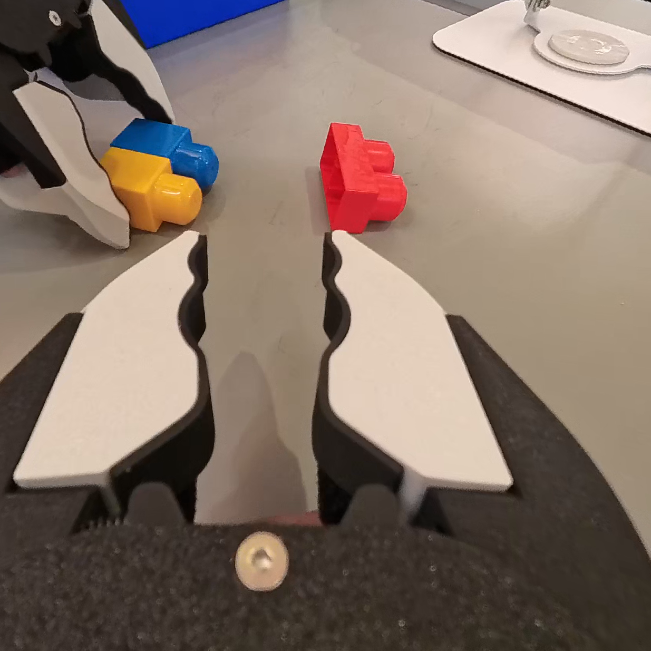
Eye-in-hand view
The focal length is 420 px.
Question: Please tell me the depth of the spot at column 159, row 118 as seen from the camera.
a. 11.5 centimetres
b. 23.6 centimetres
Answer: b

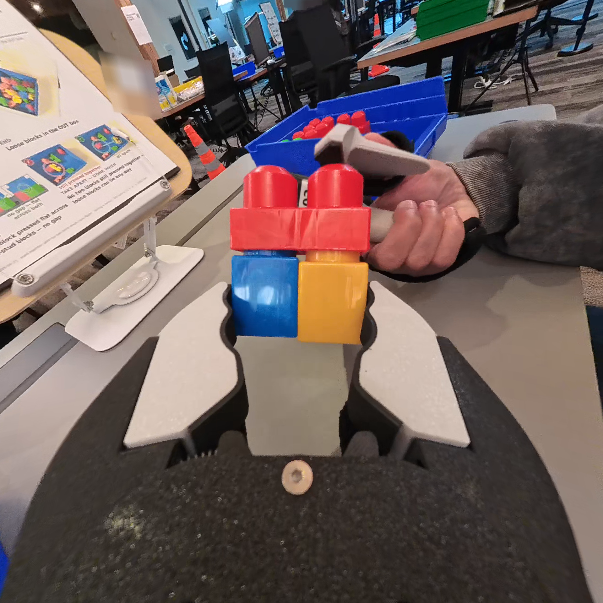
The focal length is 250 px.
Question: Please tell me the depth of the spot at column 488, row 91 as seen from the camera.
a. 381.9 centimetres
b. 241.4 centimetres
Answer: b

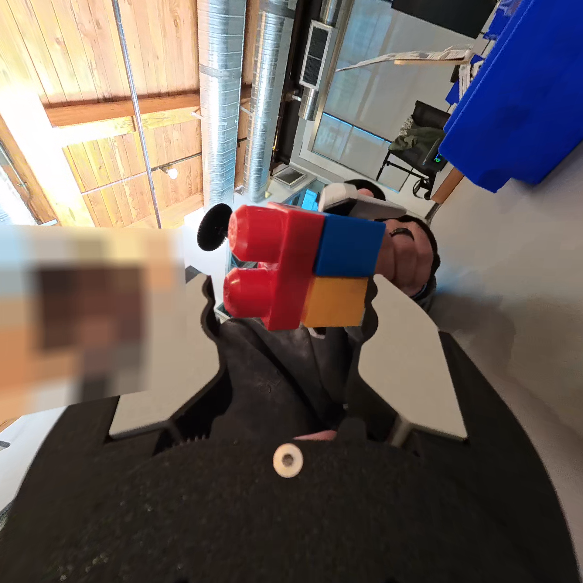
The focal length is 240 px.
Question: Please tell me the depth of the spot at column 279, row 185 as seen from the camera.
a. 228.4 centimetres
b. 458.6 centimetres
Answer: b

